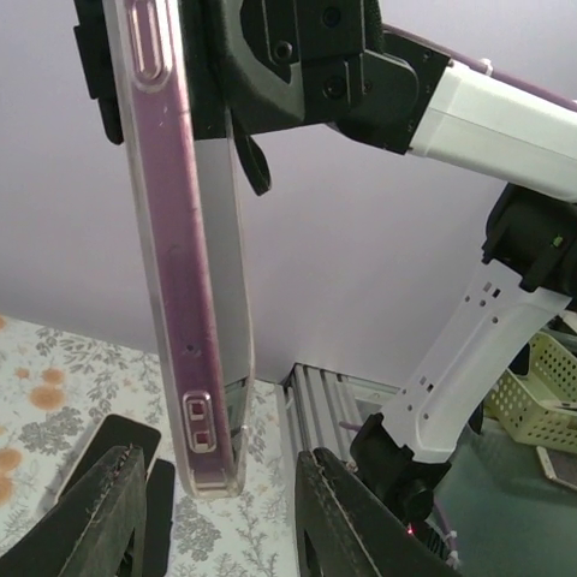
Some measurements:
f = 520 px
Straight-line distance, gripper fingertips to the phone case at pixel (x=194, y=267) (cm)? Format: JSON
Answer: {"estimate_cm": 3.9}
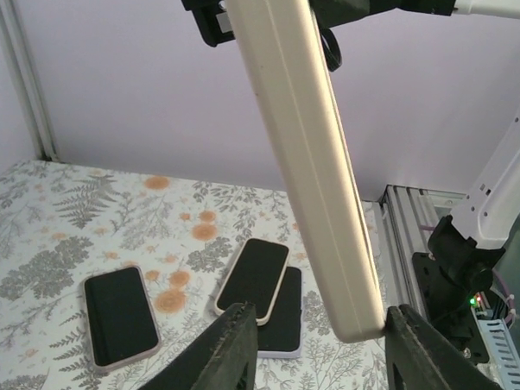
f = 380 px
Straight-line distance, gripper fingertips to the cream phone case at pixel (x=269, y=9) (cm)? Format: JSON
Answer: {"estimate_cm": 7.3}
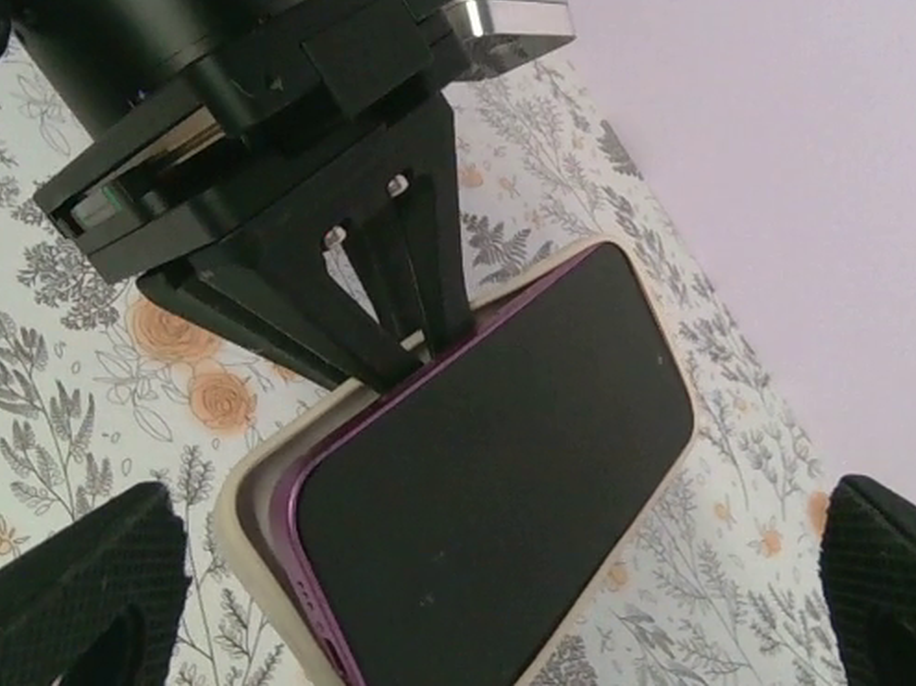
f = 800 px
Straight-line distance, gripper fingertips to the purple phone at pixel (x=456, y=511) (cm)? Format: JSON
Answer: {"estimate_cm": 8.1}
